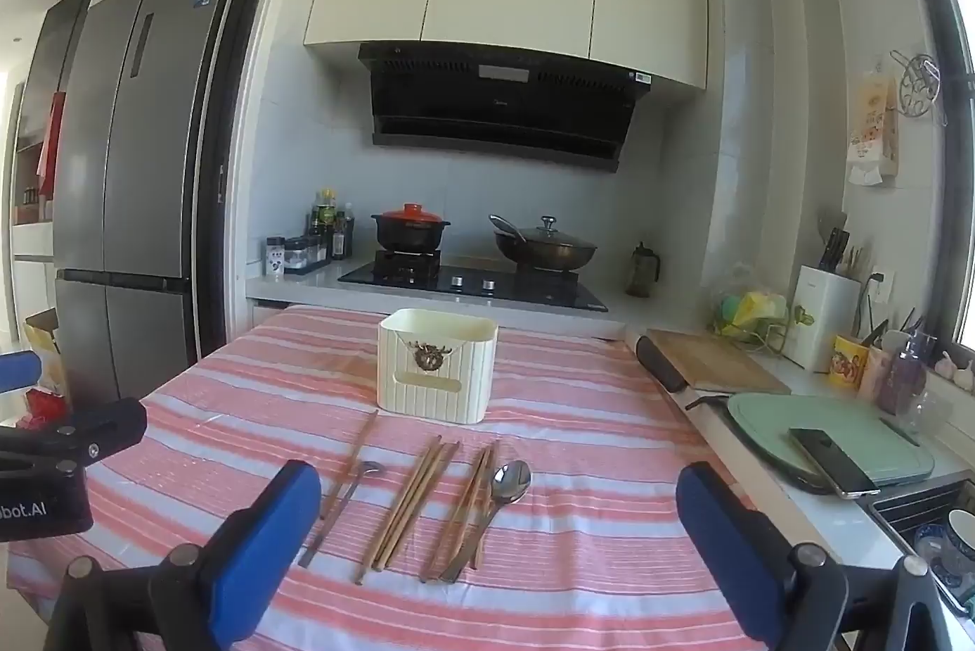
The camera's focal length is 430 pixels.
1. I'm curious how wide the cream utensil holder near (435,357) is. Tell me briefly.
Roughly 16.2 centimeters.
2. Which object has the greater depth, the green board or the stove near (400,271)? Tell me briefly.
I think the stove.
